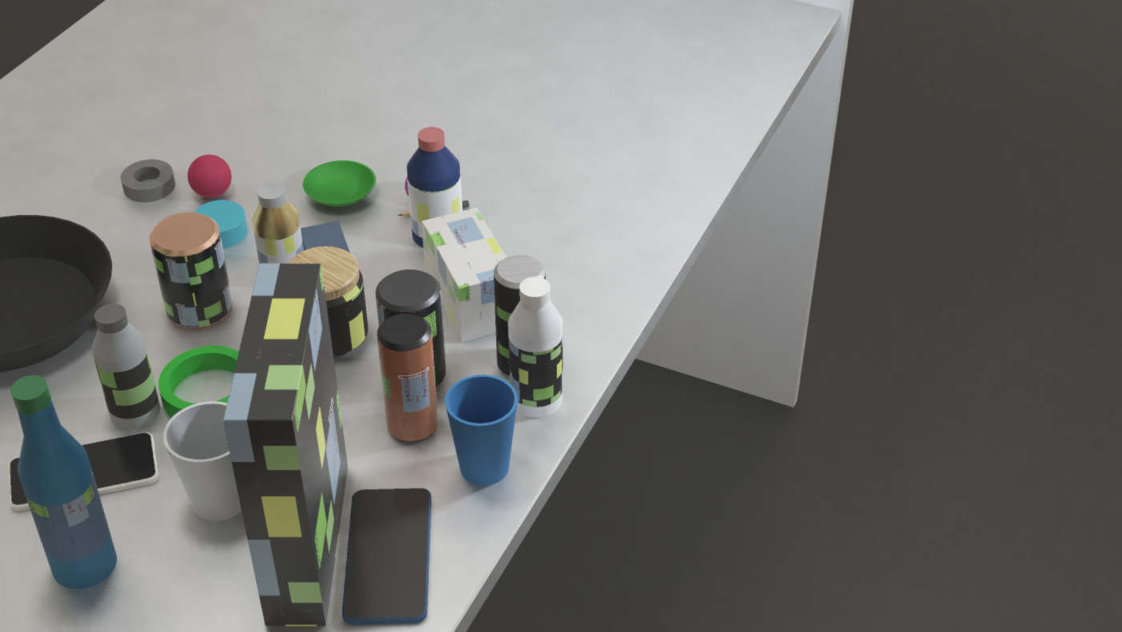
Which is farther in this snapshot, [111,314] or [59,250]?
[59,250]

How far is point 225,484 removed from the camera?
57.69 inches

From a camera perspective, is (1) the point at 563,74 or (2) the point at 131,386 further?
(1) the point at 563,74

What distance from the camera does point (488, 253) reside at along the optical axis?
1.69 meters

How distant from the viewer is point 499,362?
64.87 inches

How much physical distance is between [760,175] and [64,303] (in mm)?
1149

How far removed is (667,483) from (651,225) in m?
0.85

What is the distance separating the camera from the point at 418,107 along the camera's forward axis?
203.3cm

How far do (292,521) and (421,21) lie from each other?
1.06 m

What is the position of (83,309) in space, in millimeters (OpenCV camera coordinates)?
(-531, -8, 1729)

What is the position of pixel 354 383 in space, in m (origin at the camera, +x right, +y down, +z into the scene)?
(-0.218, 0.072, 1.646)

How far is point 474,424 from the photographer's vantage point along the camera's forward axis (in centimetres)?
146.8

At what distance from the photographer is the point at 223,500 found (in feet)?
4.86

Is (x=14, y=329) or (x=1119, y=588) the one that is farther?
(x=1119, y=588)

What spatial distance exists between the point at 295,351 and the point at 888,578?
4.685 ft

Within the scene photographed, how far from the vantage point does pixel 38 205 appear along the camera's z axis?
1877 millimetres

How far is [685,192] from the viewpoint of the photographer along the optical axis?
6.224ft

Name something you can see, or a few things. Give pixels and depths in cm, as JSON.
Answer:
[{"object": "ball", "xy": [209, 176], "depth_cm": 185.2}, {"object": "box", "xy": [463, 269], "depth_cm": 166.4}]
